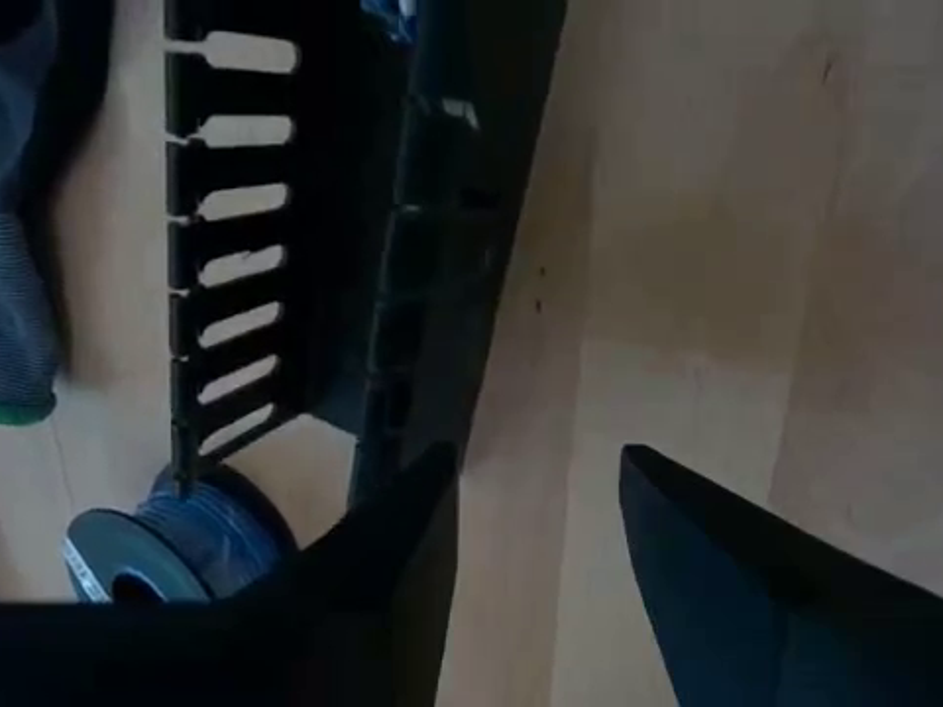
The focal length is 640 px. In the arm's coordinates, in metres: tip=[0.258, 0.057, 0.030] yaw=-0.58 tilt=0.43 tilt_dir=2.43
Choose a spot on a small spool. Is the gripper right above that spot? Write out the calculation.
Small spool: at (185, 550)
Spot straight below the gripper: (605, 400)
Offset right in the picture ≈ -0.110 m
Offset up in the picture ≈ -0.052 m
Picture right, in the arm's axes = (cos(yaw), sin(yaw)) = (cos(-0.58), sin(-0.58)) = (0.836, -0.548)
Picture up, in the arm's axes = (-sin(yaw), cos(yaw)) = (0.548, 0.836)
Move = offset right × picture right + offset up × picture up = -0.110 × (0.836, -0.548) + (-0.052) × (0.548, 0.836) = (-0.120, 0.017) m
New position = tip + move = (0.258, 0.057) + (-0.120, 0.017) = (0.138, 0.074) m
Length of the move = √((-0.120)² + 0.017²) = 0.121 m
Lined up (within 0.02 m)? 0.121 ≥ 0.02, so no
